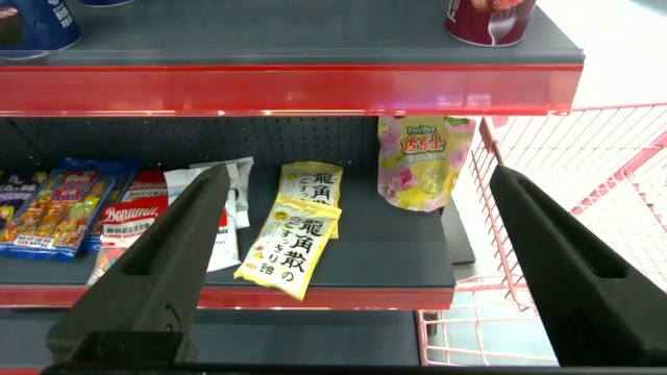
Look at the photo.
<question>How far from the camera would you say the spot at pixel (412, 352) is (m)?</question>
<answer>0.878 metres</answer>
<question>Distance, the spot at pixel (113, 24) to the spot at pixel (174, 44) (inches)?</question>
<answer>3.4 inches</answer>
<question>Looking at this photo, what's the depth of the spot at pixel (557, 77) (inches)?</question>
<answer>10.9 inches</answer>
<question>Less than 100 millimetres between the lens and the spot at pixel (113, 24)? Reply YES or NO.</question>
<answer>NO</answer>
